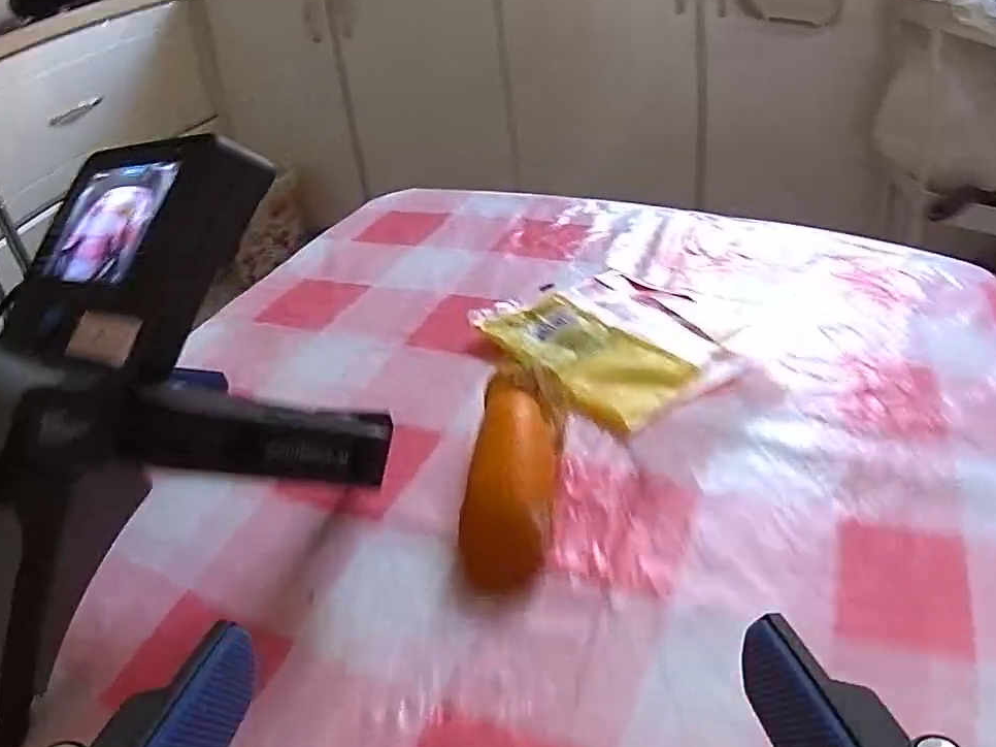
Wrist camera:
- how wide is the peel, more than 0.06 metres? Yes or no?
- no
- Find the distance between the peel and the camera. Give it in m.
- The depth is 0.214 metres.
